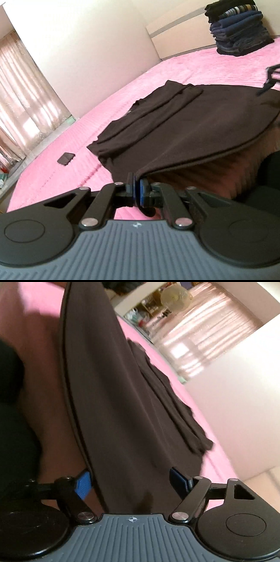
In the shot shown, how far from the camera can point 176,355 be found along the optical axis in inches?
80.38

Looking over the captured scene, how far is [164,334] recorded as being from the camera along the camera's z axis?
204.5 centimetres

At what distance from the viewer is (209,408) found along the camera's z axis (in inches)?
52.37

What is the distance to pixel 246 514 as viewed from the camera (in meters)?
0.050

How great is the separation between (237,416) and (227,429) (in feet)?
0.455

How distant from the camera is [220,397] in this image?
126.5 cm

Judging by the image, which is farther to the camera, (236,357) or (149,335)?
(149,335)

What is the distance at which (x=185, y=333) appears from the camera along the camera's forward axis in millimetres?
1929

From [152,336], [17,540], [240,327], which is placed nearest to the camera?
[17,540]

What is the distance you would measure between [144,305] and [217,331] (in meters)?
1.118

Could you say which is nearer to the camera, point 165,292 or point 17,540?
point 17,540

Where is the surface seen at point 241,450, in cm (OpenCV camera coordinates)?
(89.1, 24.0, 120.0)

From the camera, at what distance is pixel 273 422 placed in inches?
40.79

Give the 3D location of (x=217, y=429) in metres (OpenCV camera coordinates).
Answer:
(0.678, 0.055, 1.301)

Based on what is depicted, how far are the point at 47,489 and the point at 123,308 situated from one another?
7.749 ft

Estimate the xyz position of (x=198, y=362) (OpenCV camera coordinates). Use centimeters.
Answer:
(77.3, -79.7, 193.6)

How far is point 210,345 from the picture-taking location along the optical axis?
1828mm

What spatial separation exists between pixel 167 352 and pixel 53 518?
231.5 cm

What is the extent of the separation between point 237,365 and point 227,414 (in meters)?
0.438

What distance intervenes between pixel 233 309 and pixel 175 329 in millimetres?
964

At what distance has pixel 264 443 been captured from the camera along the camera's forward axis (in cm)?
108.8

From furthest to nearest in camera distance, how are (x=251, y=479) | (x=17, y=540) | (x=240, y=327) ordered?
(x=240, y=327), (x=251, y=479), (x=17, y=540)

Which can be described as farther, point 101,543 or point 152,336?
point 152,336
